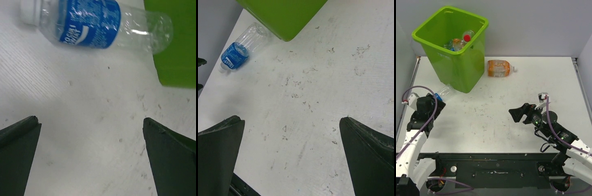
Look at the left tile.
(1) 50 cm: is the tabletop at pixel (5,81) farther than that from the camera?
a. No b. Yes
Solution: a
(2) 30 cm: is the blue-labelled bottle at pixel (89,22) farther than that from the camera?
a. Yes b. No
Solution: b
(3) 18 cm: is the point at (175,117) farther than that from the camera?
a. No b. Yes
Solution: b
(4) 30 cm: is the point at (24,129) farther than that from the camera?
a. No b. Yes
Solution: a
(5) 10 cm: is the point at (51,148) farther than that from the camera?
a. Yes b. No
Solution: a
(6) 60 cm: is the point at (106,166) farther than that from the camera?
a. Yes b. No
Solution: b
